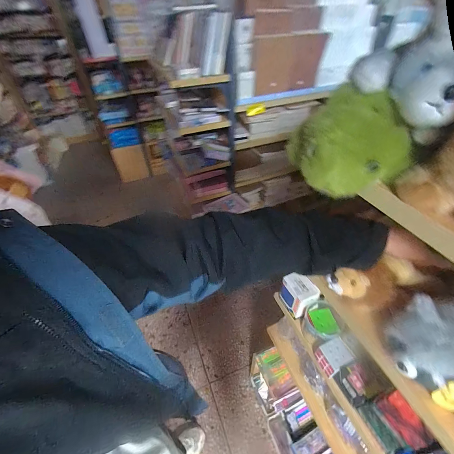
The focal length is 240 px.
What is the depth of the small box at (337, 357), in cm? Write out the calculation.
Opposite edges: (319, 366), (346, 345)
Real size ≈ 7.6 cm
Apparent size = sqrt((346 - 319)^2 + (366 - 345)^2) = 34 px
Depth = focal length * real size / apparent size = 240 * 7.6 / 34 = 53.6 cm
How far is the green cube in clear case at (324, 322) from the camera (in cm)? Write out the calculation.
Opposite edges: (309, 305), (330, 340)
Real size ≈ 9.9 cm
Apparent size = sqrt((330 - 309)^2 + (340 - 305)^2) = 41 px
Depth = focal length * real size / apparent size = 240 * 9.9 / 41 = 58.0 cm
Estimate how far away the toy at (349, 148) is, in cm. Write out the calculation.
Opposite edges: (303, 177), (396, 107)
Real size ≈ 12.3 cm
Apparent size = sqrt((396 - 303)^2 + (177 - 107)^2) = 116 px
Depth = focal length * real size / apparent size = 240 * 12.3 / 116 = 25.4 cm
